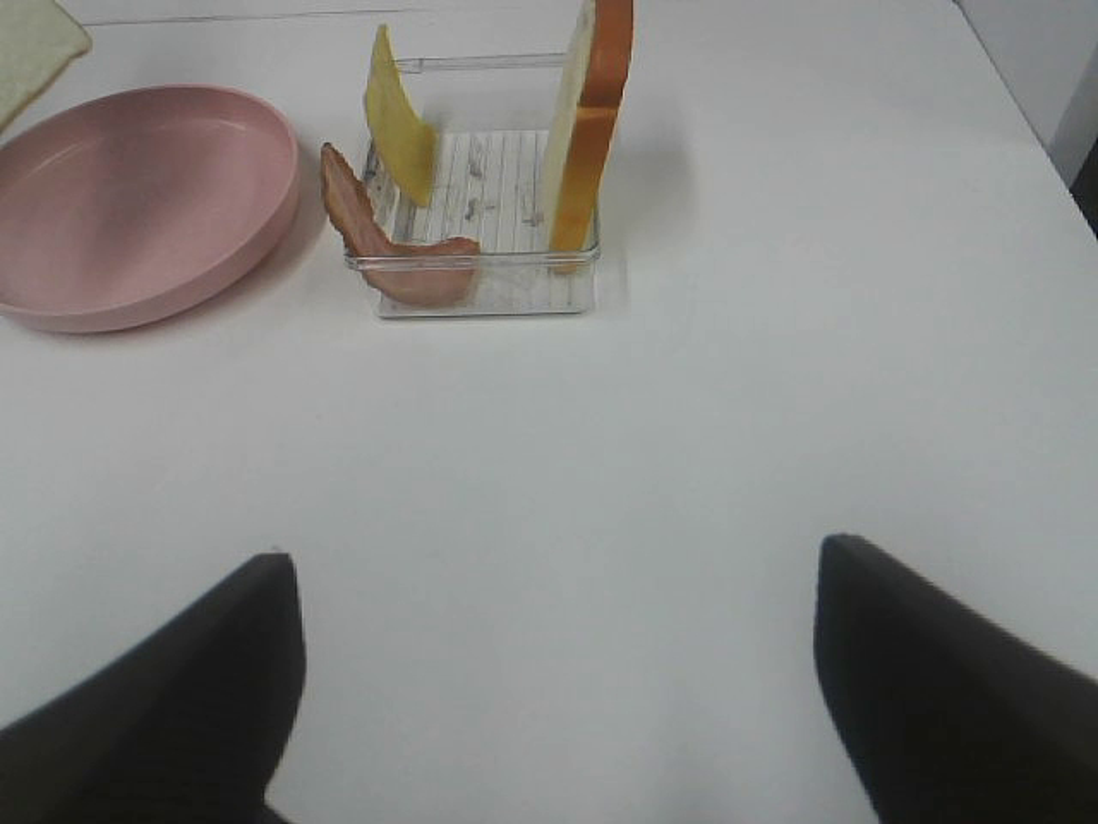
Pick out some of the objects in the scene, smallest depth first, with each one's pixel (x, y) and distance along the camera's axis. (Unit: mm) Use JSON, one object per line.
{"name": "bread slice", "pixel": [597, 60], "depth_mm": 408}
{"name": "bread slice", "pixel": [38, 40], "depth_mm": 438}
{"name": "pink plate", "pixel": [132, 208], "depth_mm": 539}

